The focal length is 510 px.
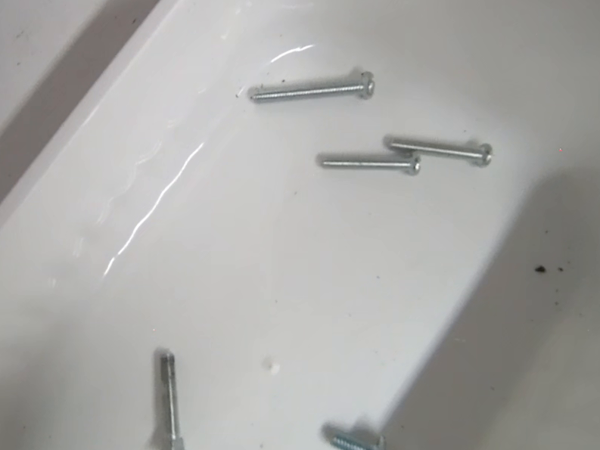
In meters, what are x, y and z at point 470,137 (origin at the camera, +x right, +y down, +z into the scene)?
(0.058, -0.030, 0.209)

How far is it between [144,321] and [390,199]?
99mm

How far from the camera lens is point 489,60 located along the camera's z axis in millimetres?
185

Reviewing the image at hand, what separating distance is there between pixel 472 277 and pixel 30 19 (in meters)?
0.200

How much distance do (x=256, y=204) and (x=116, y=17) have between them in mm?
98

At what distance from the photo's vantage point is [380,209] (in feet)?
0.654

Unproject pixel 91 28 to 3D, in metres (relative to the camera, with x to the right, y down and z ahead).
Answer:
(-0.088, -0.079, 0.201)

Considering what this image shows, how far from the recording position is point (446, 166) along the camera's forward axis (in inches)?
8.11

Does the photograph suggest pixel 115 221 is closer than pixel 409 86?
Yes

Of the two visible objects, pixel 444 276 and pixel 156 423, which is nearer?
pixel 156 423

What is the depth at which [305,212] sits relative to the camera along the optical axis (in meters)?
0.195

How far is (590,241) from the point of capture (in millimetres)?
209

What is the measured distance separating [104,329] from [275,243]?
0.069 meters

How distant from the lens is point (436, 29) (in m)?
0.186

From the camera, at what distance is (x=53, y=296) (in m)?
0.176

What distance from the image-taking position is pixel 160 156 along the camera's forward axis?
0.191m

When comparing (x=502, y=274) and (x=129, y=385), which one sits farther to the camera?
(x=502, y=274)

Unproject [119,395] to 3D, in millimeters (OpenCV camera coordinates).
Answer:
(-64, 58, 174)

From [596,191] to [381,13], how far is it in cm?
9.5

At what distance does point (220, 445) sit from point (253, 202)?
0.081 metres

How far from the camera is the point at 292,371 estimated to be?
18.5cm
